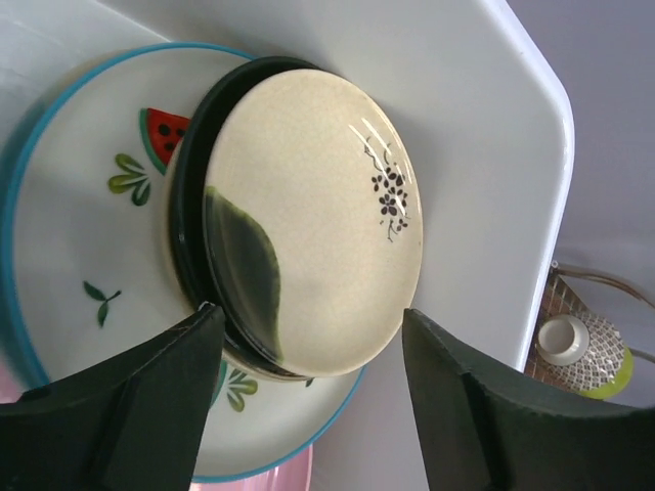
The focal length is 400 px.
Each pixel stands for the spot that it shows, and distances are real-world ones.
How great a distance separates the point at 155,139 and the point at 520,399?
0.171m

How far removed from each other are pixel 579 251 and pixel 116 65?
52.2cm

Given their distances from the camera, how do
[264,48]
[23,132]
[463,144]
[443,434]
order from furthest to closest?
[463,144]
[264,48]
[23,132]
[443,434]

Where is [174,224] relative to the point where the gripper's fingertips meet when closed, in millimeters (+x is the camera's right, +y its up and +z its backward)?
(-52, 34, -2)

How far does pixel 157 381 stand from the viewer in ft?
0.293

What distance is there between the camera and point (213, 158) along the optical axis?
0.151 metres

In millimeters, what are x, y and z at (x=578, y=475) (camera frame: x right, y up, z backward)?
(30, -28, -49)

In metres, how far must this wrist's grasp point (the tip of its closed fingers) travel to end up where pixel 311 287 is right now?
0.053

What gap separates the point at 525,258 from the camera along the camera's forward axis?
0.215m

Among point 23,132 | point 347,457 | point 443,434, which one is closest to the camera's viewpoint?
point 443,434

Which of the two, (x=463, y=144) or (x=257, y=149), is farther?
(x=463, y=144)

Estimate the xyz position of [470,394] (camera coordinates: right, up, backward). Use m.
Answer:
(0.026, -0.028, -0.076)

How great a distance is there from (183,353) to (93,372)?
23 mm

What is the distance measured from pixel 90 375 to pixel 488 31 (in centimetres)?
17.2

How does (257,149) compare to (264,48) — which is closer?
(257,149)

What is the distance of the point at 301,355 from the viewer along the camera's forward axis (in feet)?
0.609

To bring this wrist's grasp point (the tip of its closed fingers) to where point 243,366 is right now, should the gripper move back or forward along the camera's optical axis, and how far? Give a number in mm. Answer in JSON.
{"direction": "forward", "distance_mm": 23}

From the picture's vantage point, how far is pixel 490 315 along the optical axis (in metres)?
0.221

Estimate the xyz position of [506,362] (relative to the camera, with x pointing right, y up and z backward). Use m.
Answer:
(0.092, -0.061, -0.212)

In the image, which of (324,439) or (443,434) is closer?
(443,434)

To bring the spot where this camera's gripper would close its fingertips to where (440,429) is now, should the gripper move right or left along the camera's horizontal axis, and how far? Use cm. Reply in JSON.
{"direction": "right", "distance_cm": 3.4}

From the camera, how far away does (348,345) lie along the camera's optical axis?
21.1 centimetres

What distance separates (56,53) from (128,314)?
0.126 m

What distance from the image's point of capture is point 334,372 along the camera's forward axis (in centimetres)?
19.4

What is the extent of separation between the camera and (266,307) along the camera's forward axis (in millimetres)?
176

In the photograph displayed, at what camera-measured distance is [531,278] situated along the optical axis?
211 millimetres

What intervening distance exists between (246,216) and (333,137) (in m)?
0.066
